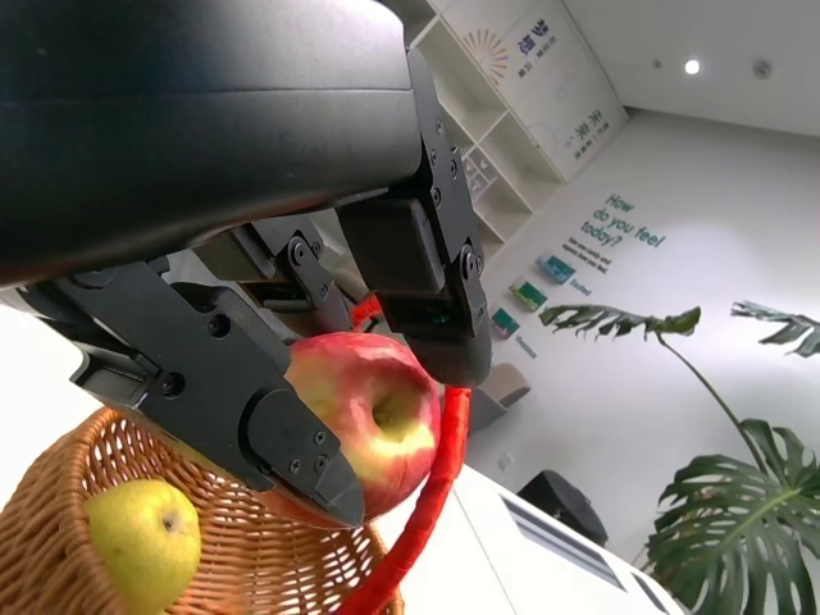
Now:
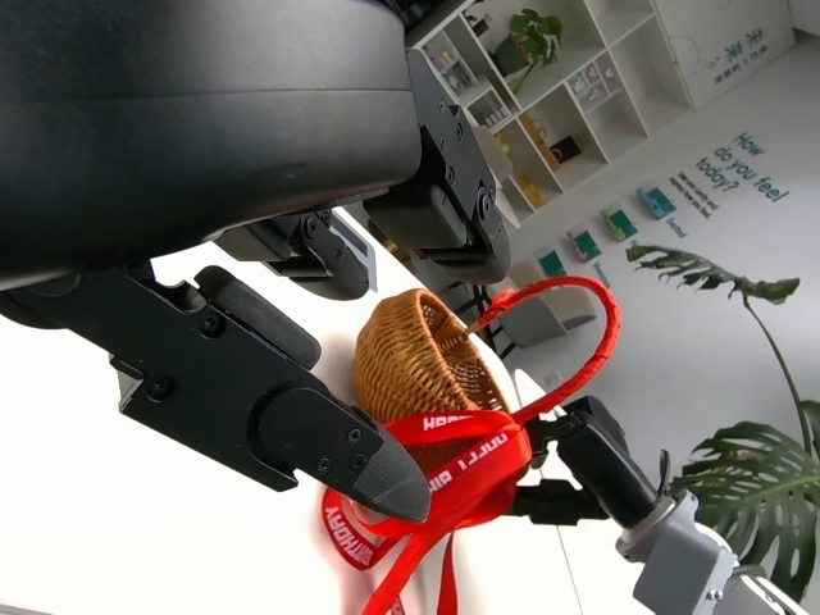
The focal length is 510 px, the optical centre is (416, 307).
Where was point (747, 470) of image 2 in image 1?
[717, 508]
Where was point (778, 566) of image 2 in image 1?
[781, 608]
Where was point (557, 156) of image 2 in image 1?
hidden
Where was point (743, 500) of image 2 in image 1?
[724, 542]
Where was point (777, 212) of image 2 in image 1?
[660, 255]
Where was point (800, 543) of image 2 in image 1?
[792, 574]
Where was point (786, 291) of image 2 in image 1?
[692, 321]
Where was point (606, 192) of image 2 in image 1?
[510, 269]
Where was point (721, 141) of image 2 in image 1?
[596, 204]
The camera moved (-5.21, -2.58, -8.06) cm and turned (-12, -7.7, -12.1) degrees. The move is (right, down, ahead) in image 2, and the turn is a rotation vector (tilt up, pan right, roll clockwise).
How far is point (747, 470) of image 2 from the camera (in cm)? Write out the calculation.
In image 1: (717, 508)
Lens distortion: small
With the camera's turn undone = (717, 508) rotated by (12, 7.7, 12.1) degrees = (750, 470)
Shift in x = 750 - 747 = 3 px, too small to triangulate
Depth by eye ≈ 138.4 cm
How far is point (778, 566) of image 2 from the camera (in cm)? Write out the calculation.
In image 1: (781, 608)
Lens distortion: small
With the camera's turn undone = (781, 608) rotated by (12, 7.7, 12.1) degrees = (783, 572)
Shift in y = 572 - 566 = 6 px, too small to triangulate
Depth by eye ≈ 124.9 cm
